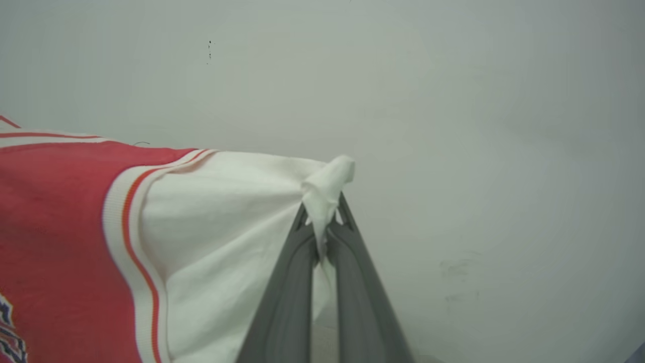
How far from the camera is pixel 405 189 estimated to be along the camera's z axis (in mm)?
541

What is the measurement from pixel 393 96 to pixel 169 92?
49.8 centimetres

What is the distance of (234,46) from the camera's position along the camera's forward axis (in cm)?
50.4

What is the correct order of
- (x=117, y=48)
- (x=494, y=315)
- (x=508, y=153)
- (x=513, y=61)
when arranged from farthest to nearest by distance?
1. (x=494, y=315)
2. (x=117, y=48)
3. (x=508, y=153)
4. (x=513, y=61)

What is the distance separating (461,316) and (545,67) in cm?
60.0

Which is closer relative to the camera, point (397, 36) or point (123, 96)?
point (397, 36)

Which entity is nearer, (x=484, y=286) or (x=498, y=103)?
(x=498, y=103)

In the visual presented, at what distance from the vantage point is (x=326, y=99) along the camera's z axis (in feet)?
1.663

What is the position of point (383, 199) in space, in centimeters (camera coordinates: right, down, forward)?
(14.1, 4.8, 55.6)

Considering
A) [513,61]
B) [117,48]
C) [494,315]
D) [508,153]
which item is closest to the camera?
[513,61]

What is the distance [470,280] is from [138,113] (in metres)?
0.905

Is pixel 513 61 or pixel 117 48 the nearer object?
pixel 513 61

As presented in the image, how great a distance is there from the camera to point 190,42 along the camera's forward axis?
51.5cm

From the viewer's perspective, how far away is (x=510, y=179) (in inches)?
19.67

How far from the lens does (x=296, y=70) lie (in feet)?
1.638

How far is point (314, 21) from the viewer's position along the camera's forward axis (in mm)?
468

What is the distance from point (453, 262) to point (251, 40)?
0.673 m

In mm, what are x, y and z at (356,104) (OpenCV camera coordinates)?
(72, -152, 501)

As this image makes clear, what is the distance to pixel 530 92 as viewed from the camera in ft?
1.457

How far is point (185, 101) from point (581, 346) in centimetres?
119.7

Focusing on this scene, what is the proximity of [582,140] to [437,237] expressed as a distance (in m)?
0.340

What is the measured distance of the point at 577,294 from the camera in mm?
560

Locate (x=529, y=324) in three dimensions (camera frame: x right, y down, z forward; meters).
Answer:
(0.541, 0.380, 0.607)
